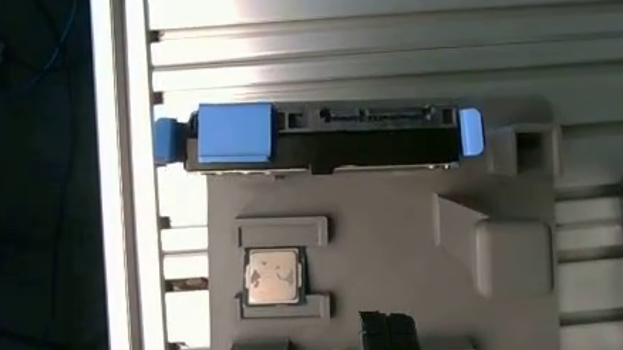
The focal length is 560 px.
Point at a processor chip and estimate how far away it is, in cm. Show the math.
Position in the image: (272, 269)
Opposite edges: (245, 277), (300, 277)
Size in the image = 300 - 245 = 55 px
Real size ≈ 3.4 cm
Depth = focal length × real size / size in the image = 560 × 3.4 / 55 = 34.6 cm
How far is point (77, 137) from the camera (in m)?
1.174
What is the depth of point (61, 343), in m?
1.152
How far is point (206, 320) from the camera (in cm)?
35.5
